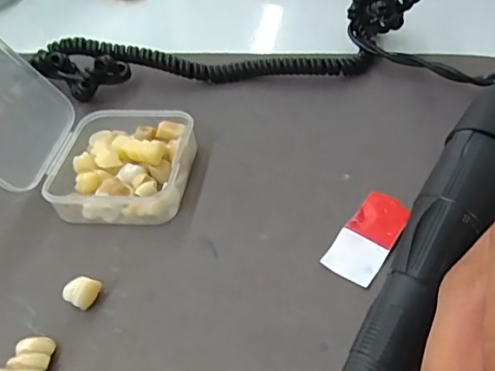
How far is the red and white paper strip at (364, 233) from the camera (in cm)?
20.4
